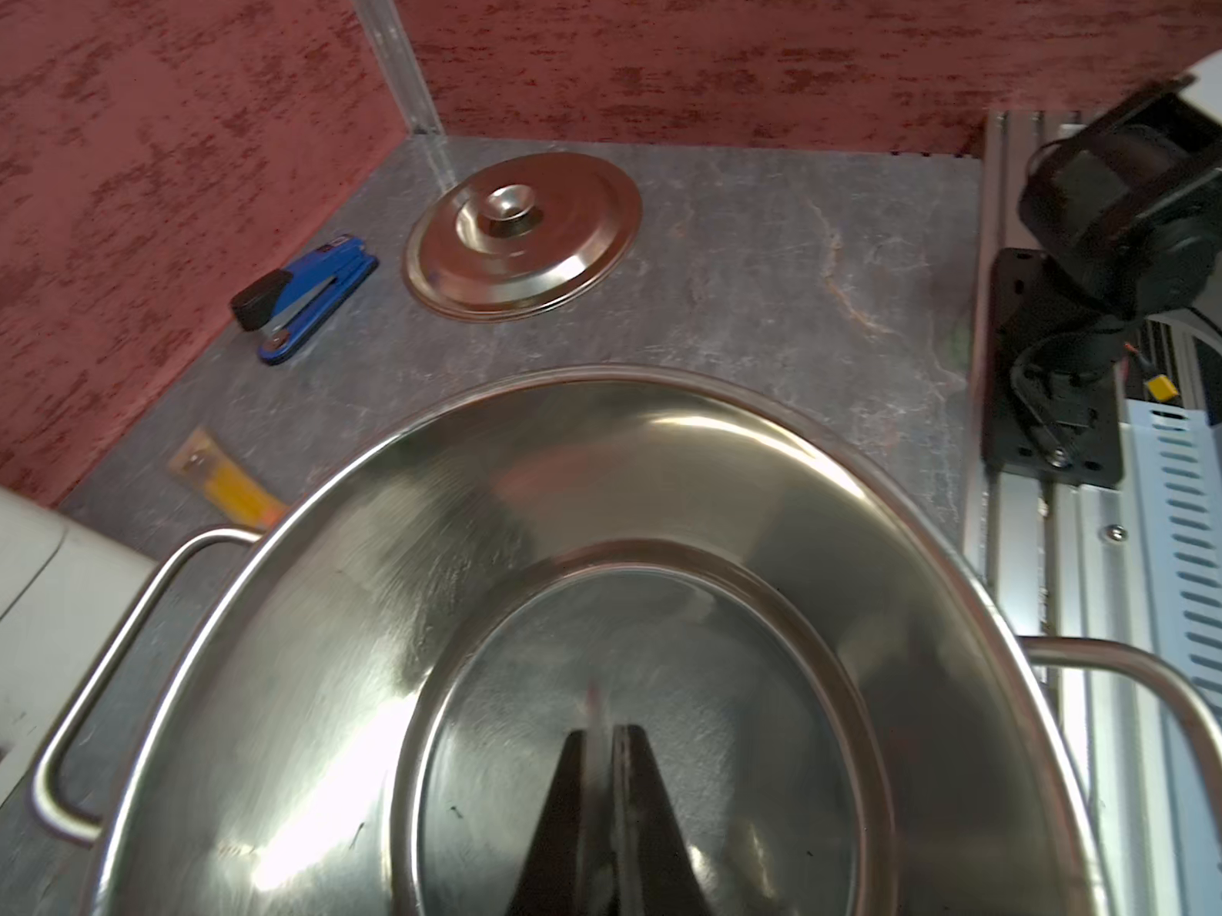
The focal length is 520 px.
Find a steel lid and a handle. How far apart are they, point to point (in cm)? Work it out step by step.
Steel lid: pixel (527, 232), depth ≈ 53.4 cm
Handle: pixel (65, 819), depth ≈ 15.9 cm
Gap across the image ≈ 33.2 cm
Depth gap = 53.4 - 15.9 = 37.5 cm
Distance = √(gap across the image² + depth gap²) = √(33.2² + 37.5²) = 50.1 cm
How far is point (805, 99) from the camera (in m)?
0.58
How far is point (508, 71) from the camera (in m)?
0.69
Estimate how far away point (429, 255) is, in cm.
55.3
